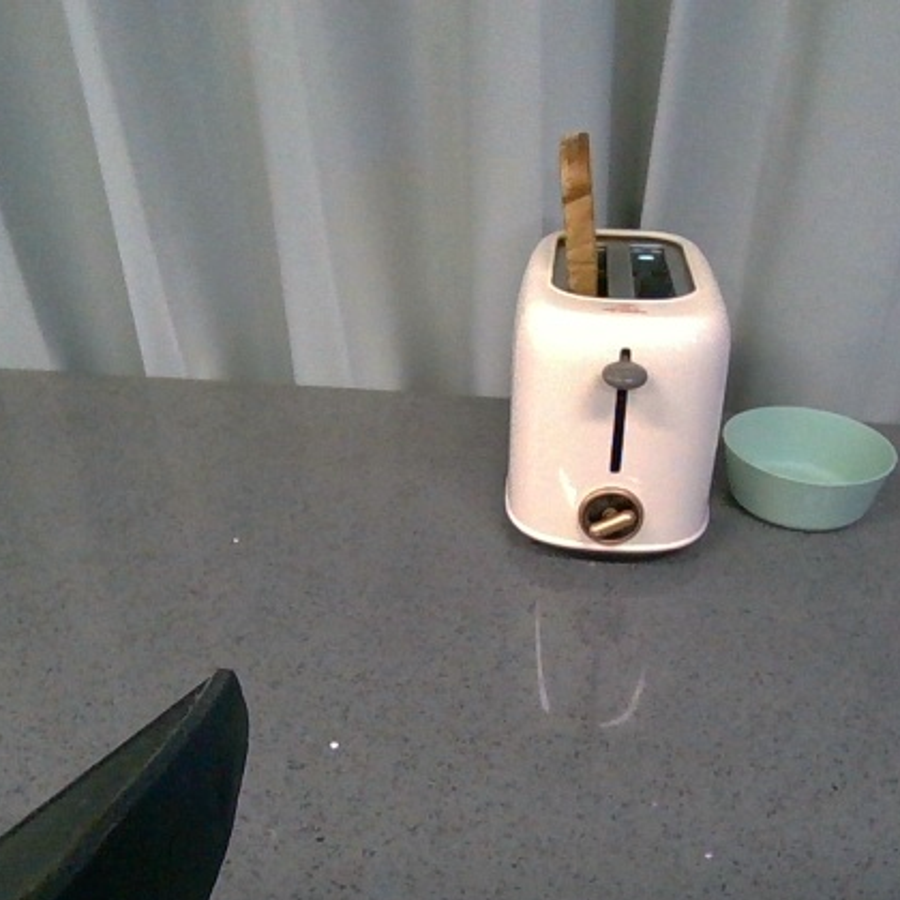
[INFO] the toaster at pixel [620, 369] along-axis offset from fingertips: 36.4 cm
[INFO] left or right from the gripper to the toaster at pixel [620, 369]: right
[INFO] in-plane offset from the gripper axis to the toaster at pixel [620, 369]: 5.5 cm right and 8.8 cm down
